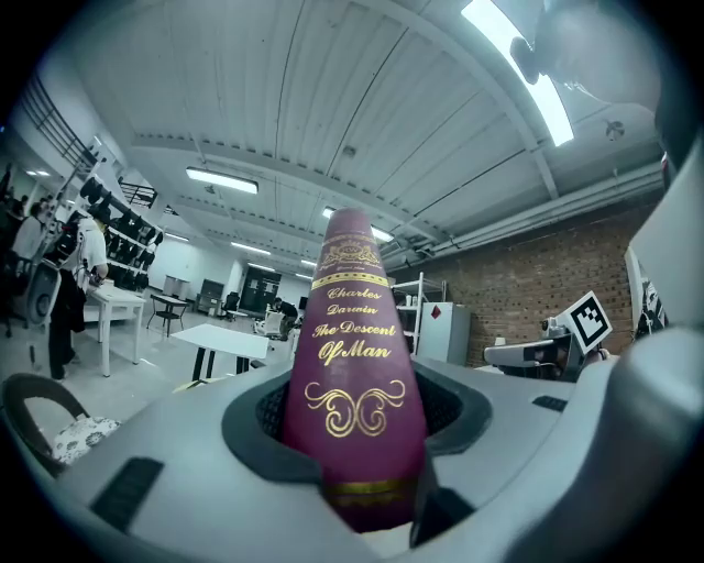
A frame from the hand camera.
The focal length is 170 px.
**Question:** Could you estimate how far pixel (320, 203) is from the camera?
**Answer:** 280.3 centimetres

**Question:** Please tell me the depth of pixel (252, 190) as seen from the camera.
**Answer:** 197.2 centimetres

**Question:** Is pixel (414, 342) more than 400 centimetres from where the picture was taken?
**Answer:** no

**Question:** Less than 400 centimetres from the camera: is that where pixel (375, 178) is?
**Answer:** yes

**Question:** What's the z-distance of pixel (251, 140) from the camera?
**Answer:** 153.2 centimetres

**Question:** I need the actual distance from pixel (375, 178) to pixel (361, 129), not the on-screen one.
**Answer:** 72.6 centimetres

